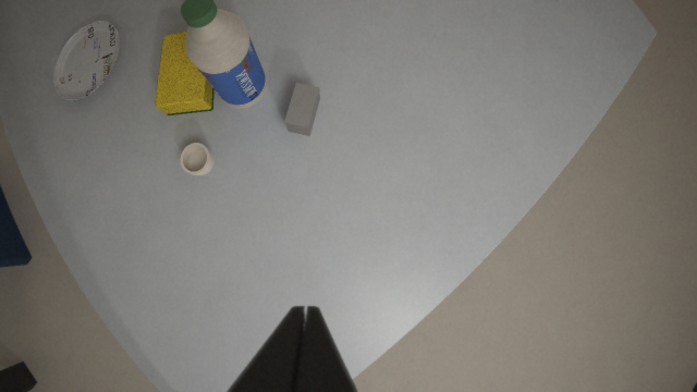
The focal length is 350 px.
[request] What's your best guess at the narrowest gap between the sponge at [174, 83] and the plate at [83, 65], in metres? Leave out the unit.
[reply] 0.09
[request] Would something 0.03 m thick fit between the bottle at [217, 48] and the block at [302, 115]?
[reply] yes
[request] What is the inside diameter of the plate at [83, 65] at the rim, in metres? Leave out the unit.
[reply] 0.14
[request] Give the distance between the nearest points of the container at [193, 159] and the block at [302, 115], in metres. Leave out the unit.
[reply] 0.10
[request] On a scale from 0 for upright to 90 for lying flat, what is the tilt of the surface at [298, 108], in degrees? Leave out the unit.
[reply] 90
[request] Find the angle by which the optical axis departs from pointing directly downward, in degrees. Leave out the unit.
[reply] 6
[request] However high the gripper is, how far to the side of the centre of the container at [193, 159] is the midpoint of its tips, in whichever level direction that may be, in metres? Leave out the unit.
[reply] 0.19
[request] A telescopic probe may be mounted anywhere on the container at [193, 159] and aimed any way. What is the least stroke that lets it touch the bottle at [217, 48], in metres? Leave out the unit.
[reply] 0.06
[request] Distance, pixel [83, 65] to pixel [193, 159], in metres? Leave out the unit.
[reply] 0.28
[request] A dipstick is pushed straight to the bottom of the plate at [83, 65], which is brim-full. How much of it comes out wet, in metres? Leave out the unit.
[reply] 0.01
